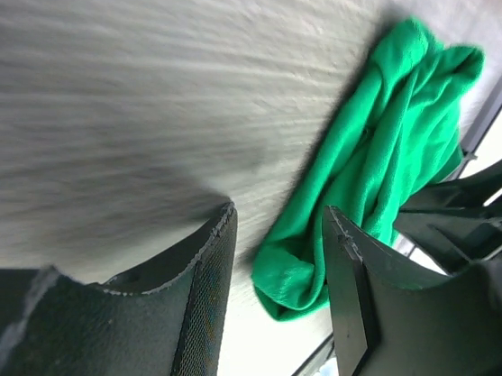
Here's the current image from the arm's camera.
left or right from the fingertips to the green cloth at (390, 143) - Right
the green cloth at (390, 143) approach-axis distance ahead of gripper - 4.8cm
